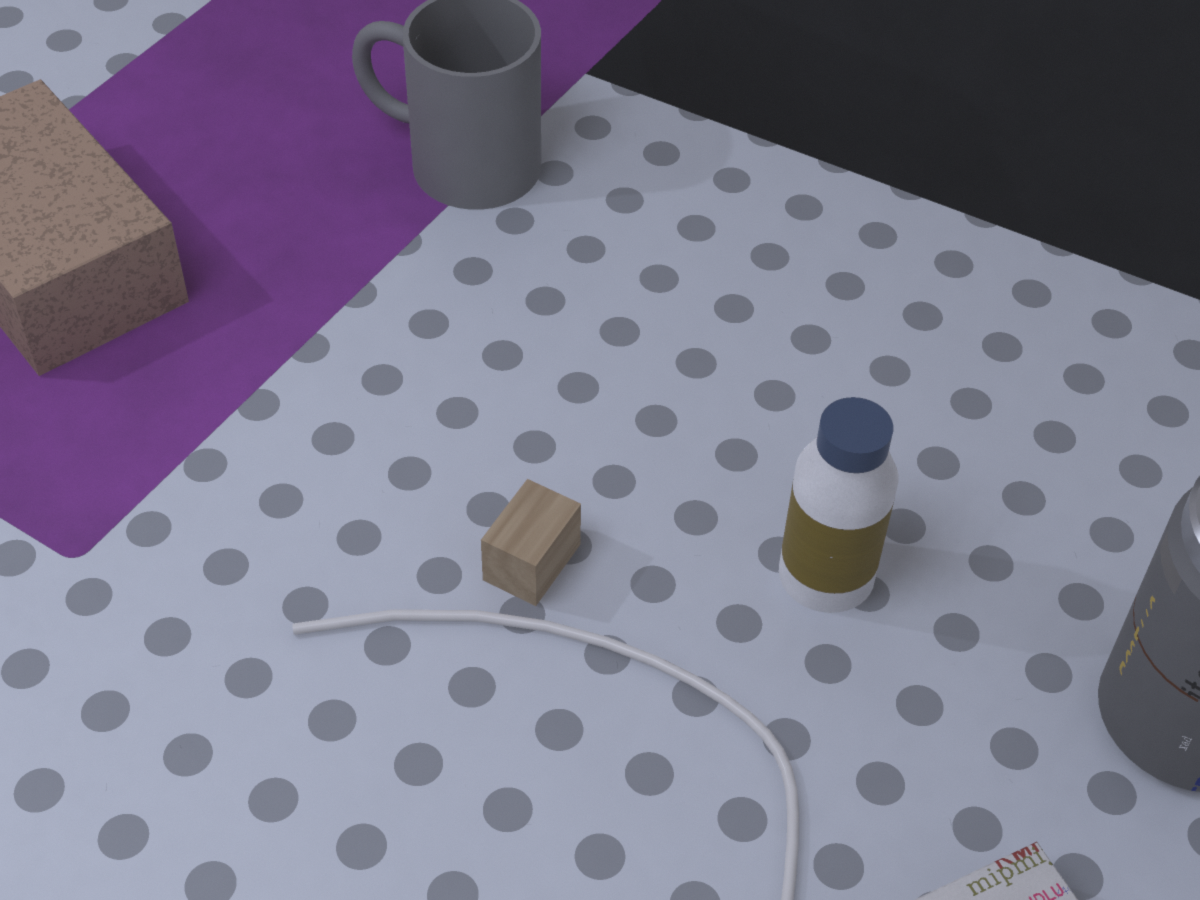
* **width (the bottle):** 42 millimetres.
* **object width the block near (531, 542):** 38 millimetres.
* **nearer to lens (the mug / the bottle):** The bottle.
